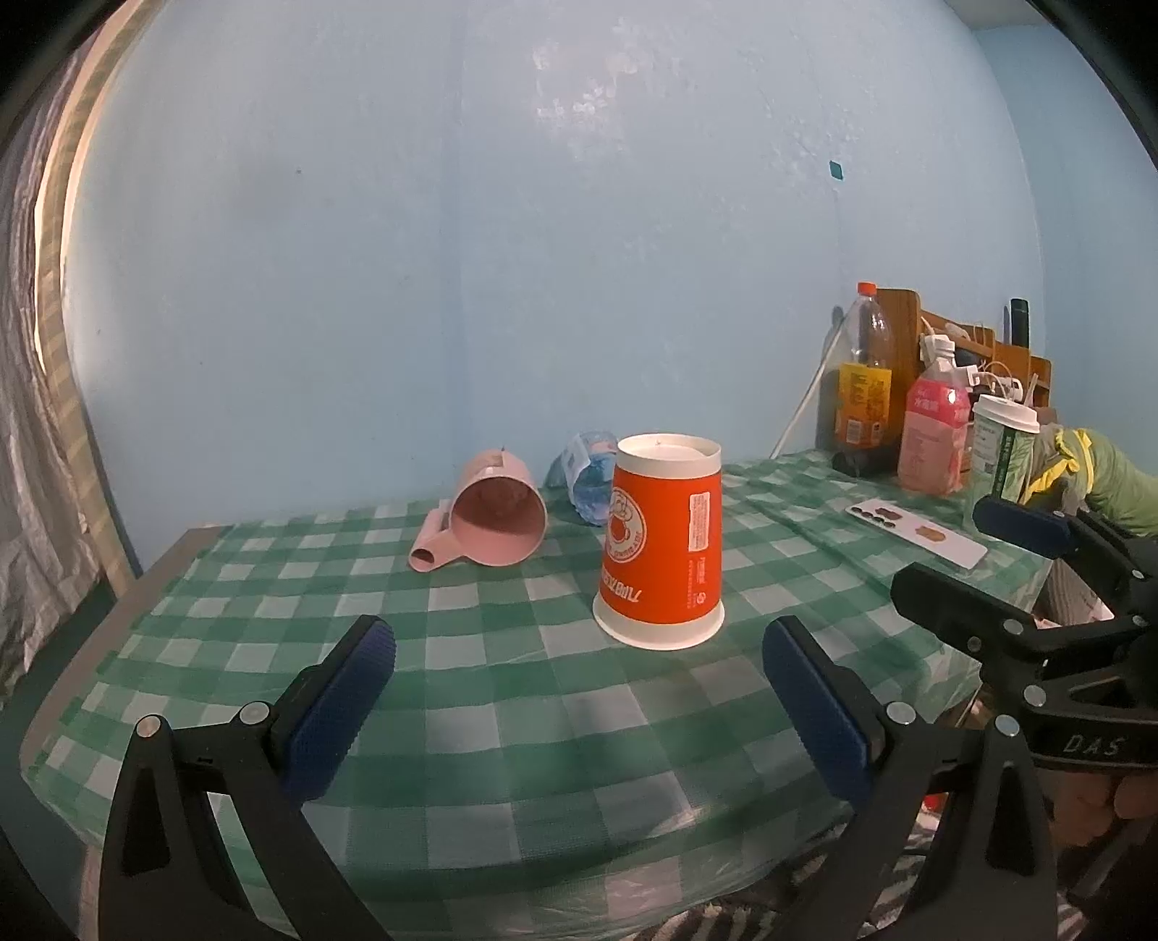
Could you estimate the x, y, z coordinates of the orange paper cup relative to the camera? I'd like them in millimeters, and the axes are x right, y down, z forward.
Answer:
(46, 28, 232)
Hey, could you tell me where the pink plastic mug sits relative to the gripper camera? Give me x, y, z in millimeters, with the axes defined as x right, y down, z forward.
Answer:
(-72, 29, 401)
